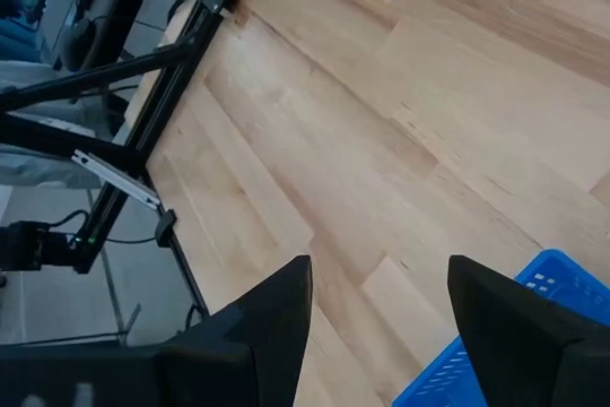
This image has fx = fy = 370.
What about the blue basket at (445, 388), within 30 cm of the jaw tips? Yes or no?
yes
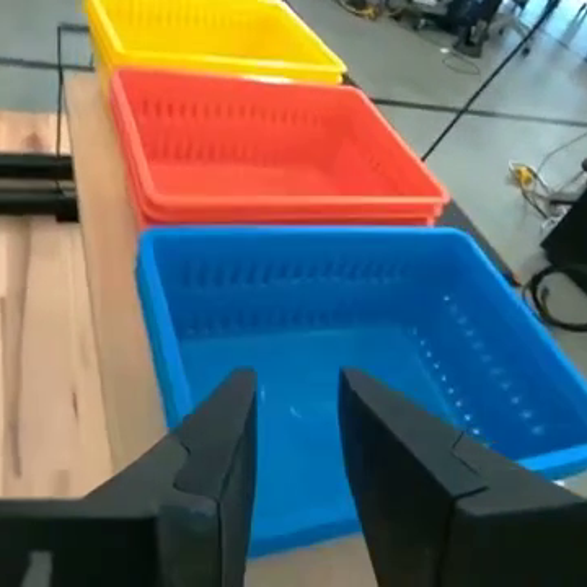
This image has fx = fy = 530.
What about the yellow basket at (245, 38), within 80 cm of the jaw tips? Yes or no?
yes
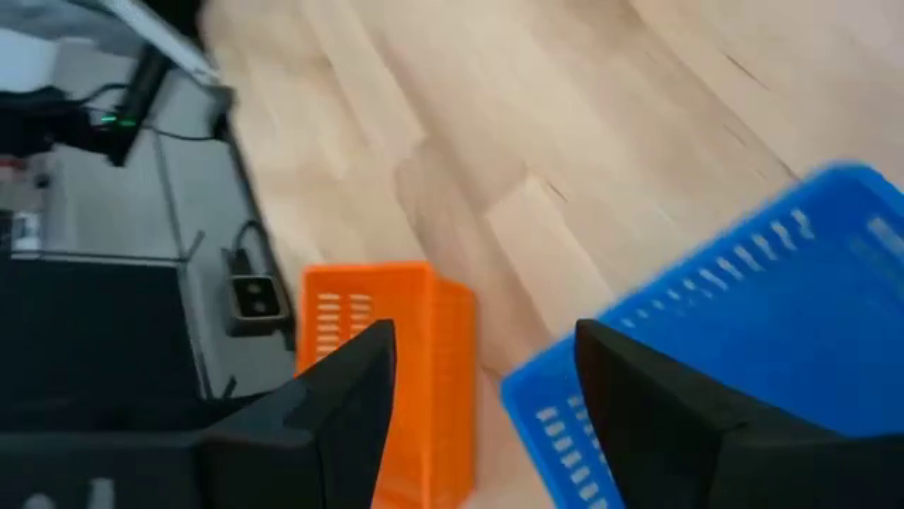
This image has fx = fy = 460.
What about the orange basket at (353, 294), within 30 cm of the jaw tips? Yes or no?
yes
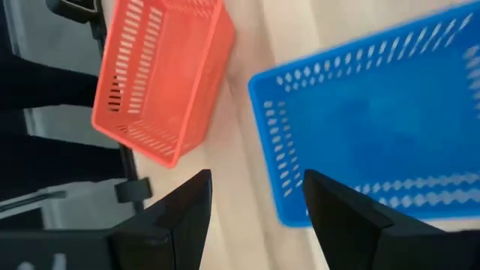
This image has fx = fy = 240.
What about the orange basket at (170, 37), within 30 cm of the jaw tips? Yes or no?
yes
